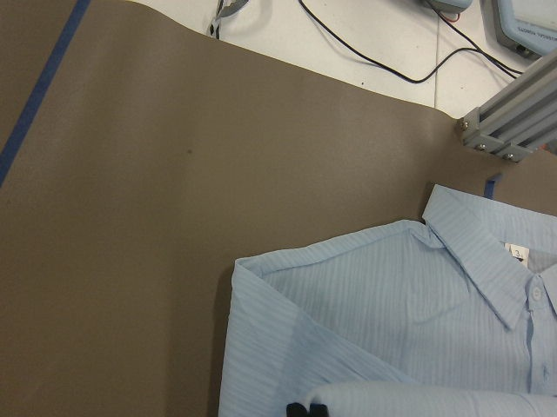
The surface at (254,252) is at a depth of 12.2 in.
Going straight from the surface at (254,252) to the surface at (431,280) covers 6.0 in.
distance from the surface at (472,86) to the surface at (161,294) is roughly 20.7 in
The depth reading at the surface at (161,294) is 11.1 in.
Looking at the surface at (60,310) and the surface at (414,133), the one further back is the surface at (414,133).
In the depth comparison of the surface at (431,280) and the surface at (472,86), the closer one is the surface at (431,280).
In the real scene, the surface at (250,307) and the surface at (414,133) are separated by 9.0 in, point to point.
